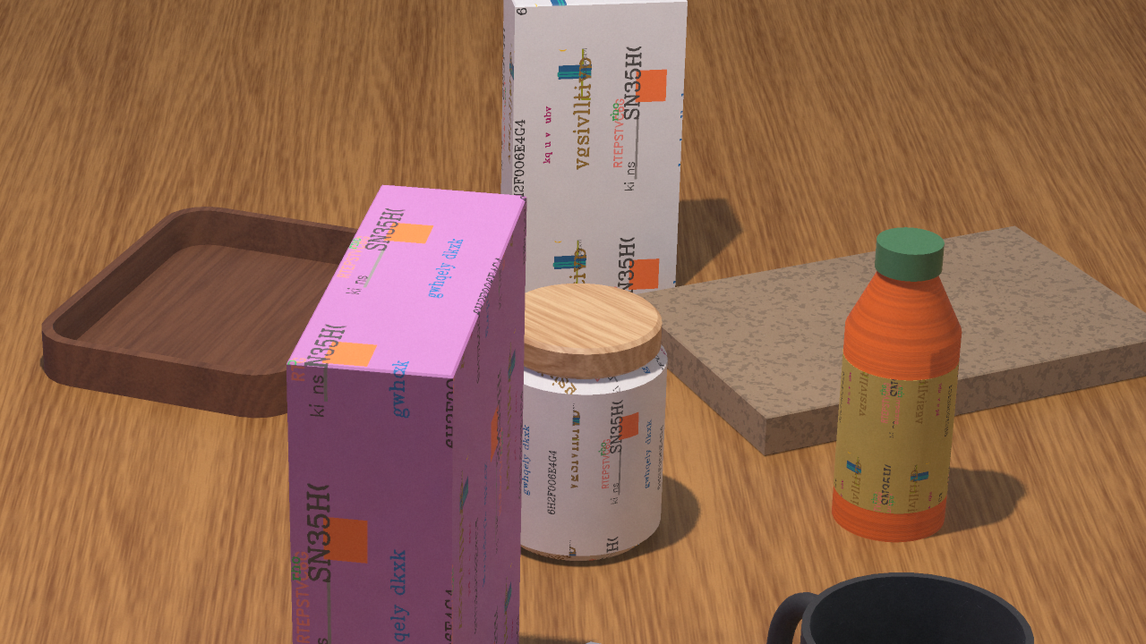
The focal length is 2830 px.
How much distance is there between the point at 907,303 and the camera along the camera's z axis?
1.25 m

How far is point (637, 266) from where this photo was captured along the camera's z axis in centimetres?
151.6

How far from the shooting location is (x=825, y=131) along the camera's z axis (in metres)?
1.75

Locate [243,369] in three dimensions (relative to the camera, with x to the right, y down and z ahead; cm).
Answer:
(-16.1, 2.3, 138.0)

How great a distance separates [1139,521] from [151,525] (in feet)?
1.50

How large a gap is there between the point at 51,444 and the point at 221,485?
0.305 ft

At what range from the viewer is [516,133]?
1471mm

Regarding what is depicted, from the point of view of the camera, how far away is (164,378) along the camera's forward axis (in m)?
1.39

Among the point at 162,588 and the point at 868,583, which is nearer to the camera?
the point at 868,583

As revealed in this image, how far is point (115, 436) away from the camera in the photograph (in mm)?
1364

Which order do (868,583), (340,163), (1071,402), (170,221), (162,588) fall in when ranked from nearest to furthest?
(868,583)
(162,588)
(1071,402)
(170,221)
(340,163)

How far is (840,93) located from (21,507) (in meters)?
0.70

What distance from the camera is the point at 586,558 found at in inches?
49.79

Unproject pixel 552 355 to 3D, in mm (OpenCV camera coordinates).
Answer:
(-9, 15, 1223)

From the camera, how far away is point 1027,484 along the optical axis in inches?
52.85

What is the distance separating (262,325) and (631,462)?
29.9cm

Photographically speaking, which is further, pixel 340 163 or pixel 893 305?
pixel 340 163

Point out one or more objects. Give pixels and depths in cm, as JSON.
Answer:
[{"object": "jar", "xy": [591, 421], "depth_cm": 123.1}, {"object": "tray", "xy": [198, 311], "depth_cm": 148.6}]
